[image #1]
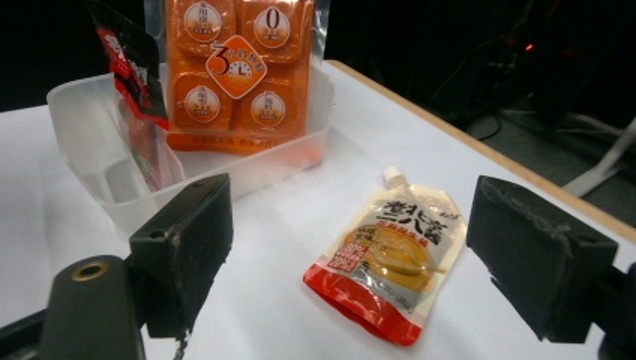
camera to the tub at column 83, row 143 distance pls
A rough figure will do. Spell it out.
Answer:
one foot
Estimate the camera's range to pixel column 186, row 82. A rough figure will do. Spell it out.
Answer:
one foot
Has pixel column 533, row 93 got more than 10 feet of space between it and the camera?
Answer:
no
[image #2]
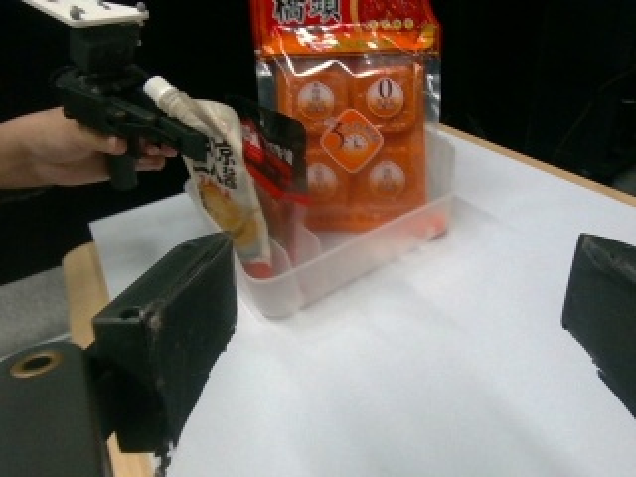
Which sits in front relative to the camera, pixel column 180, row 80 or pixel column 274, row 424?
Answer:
pixel column 274, row 424
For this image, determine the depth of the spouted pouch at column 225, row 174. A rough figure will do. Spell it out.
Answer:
one foot
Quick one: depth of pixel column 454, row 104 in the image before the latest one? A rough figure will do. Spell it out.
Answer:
five feet
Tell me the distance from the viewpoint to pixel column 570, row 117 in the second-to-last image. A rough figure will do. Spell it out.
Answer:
six feet
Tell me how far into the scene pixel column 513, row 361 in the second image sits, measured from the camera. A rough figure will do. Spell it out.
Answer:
one foot
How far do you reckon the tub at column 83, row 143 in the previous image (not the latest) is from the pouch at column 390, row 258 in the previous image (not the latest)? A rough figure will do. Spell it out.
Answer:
one foot
